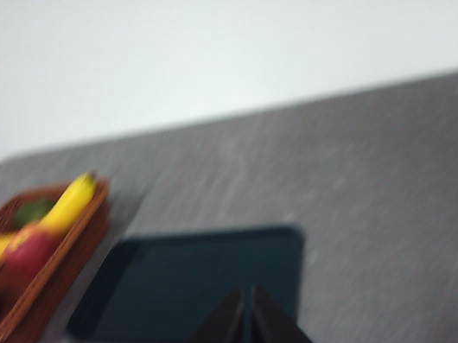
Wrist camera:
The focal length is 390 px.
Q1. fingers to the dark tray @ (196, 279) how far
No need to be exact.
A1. I estimate 34 cm.

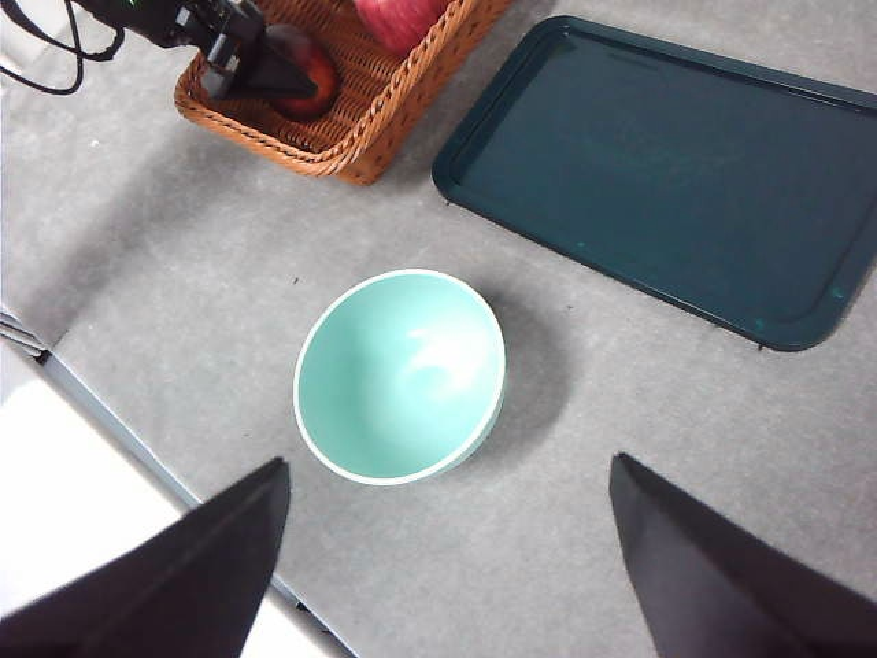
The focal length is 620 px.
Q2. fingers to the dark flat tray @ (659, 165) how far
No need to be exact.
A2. I estimate 32 cm.

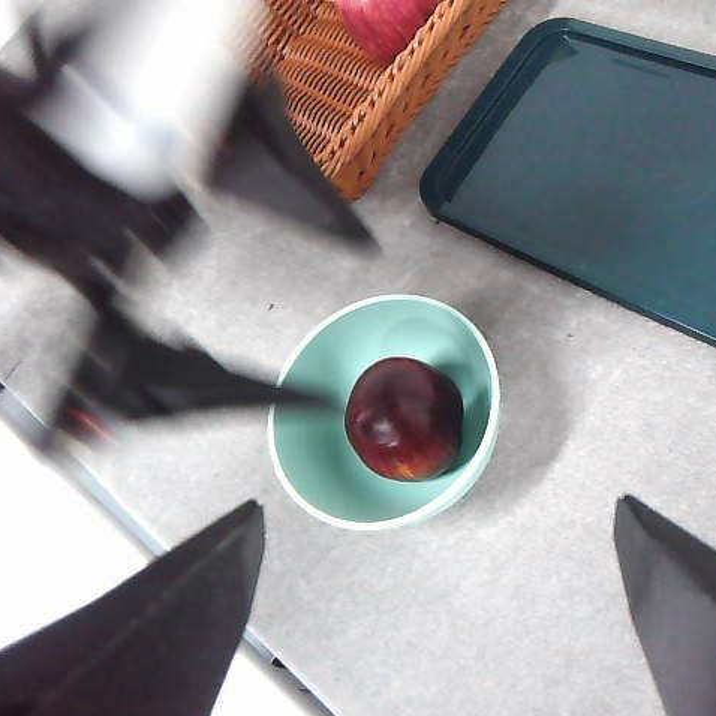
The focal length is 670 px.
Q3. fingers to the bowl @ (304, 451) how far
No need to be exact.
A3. I estimate 22 cm.

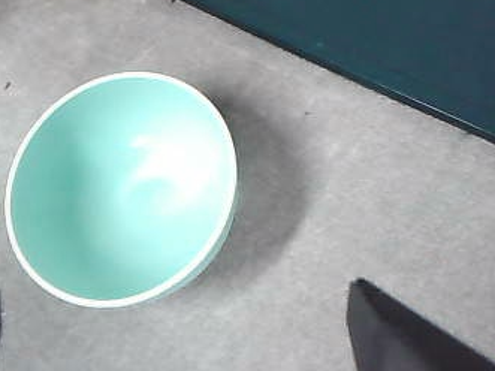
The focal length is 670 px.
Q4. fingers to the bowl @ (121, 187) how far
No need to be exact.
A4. I estimate 26 cm.

